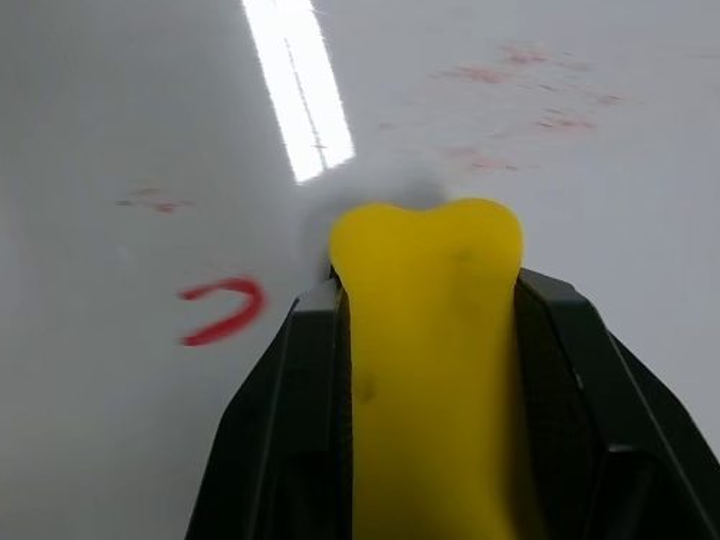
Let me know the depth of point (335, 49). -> Point (335, 49) sits about 10.7 centimeters away.
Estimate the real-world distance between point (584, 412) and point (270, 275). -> It's about 5.9 centimeters.
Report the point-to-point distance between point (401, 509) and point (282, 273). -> Close to 4.5 centimeters.
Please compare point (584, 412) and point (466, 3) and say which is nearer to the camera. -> Point (584, 412) is closer.
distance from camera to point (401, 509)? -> 8.1 centimeters, roughly.
